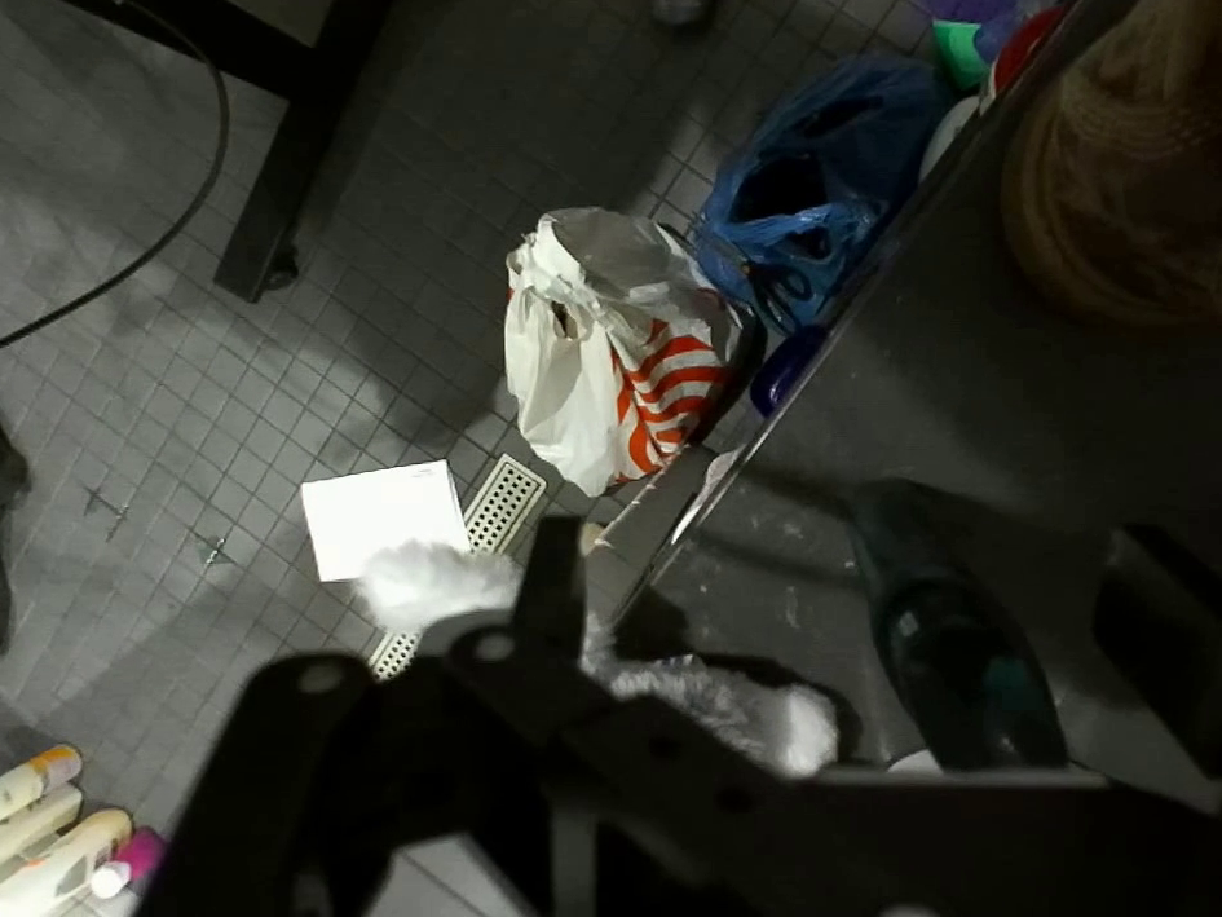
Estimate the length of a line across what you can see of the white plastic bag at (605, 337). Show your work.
Actual size ≈ 29.5 cm
Edge pixels: (524, 436), (681, 247)
Size in the image = √((681 - 524)² + (436 - 247)²) = 246 px
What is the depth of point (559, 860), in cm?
9.6
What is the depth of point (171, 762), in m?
1.352
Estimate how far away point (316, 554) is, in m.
1.276
